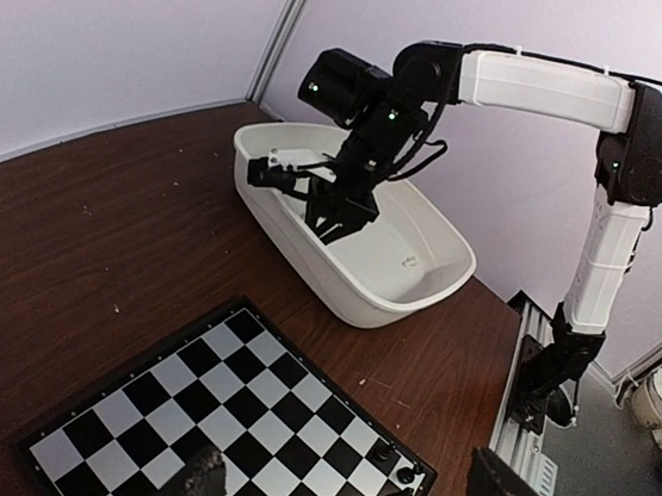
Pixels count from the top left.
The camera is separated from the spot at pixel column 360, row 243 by 0.608 m.
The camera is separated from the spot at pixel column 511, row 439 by 0.452 m.
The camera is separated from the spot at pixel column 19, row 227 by 0.357 m.
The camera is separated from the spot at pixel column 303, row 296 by 0.485 m.
